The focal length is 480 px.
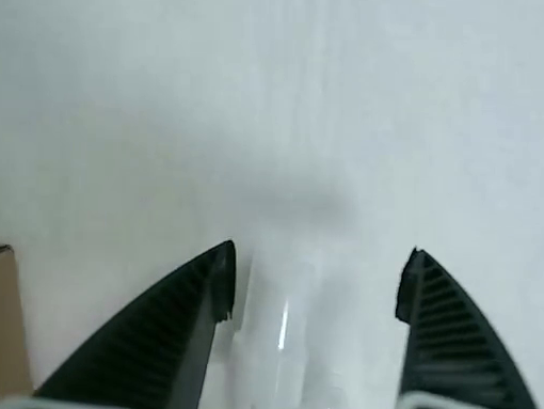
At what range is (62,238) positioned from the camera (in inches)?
6.03

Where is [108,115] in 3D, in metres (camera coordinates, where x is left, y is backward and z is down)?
(0.051, -0.151, -0.028)

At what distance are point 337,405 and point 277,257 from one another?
52 millimetres

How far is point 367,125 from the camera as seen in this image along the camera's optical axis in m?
0.154

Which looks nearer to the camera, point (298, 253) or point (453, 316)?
point (453, 316)

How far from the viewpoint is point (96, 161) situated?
0.152 metres

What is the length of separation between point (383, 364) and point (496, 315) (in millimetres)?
41

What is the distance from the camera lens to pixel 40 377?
0.155m

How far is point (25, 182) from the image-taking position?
0.497ft

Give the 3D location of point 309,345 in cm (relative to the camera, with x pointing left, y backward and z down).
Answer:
(-1.2, -15.7, 4.6)

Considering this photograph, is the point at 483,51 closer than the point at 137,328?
No

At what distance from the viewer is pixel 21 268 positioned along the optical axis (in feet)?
0.503

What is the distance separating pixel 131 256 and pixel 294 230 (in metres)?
0.053

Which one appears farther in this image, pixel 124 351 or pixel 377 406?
pixel 377 406

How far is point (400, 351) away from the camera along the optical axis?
0.523 feet

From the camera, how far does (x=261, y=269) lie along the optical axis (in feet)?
0.508

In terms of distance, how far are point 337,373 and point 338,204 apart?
0.182 feet

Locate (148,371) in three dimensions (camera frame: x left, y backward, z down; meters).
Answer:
(0.023, -0.090, 0.031)

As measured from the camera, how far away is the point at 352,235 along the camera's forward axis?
0.156 metres

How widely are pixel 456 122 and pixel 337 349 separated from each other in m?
0.083
